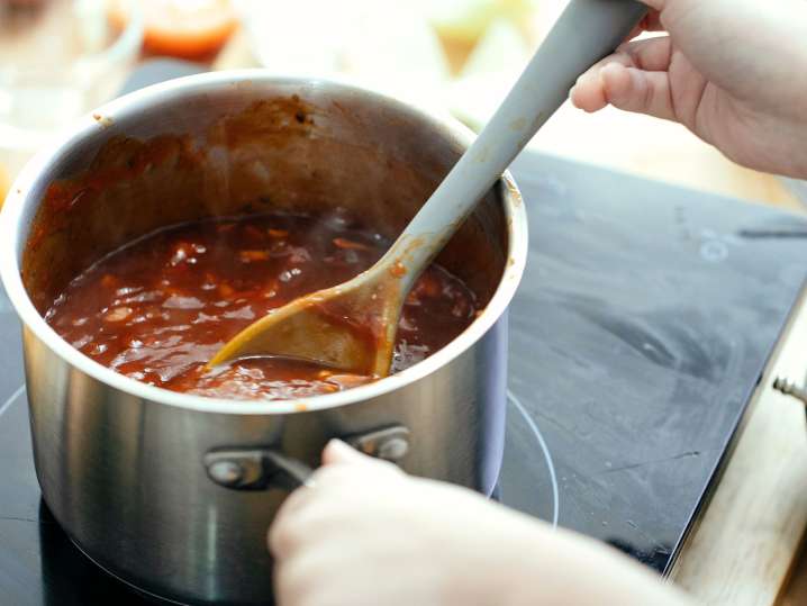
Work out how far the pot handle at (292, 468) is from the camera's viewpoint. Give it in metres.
Maybe 0.645 metres.
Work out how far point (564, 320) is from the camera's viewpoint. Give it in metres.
Maybe 0.875 metres.
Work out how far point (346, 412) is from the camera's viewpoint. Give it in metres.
Maybe 0.643 metres.
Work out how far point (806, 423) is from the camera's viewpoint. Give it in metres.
Maybe 0.832 metres.
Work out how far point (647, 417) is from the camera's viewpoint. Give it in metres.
Maybe 0.823 metres.
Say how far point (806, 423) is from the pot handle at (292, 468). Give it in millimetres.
About 299 millimetres apart.
